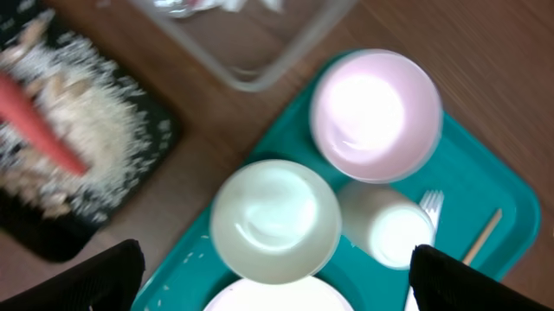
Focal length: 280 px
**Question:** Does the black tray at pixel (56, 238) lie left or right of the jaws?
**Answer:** Left

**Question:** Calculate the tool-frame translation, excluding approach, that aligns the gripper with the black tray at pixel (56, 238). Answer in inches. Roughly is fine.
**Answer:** Left by 9in, down by 5in

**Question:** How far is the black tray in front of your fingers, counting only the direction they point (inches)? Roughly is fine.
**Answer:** 6in

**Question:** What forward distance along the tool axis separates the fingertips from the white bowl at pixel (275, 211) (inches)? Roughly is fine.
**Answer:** 7in

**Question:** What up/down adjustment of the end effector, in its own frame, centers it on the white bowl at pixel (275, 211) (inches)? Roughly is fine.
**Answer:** Down by 4in

